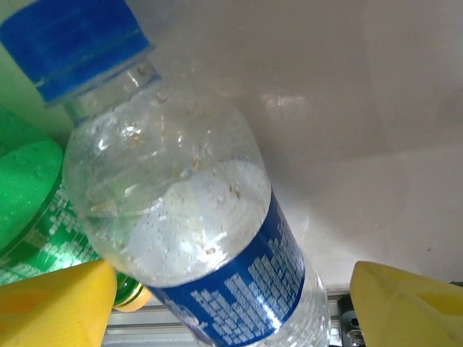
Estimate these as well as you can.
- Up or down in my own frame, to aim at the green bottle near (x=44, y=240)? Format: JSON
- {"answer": "up"}
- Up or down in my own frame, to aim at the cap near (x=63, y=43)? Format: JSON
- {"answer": "up"}
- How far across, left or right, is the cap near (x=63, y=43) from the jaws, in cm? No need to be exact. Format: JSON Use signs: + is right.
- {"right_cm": -4}
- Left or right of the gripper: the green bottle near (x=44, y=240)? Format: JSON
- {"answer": "left"}
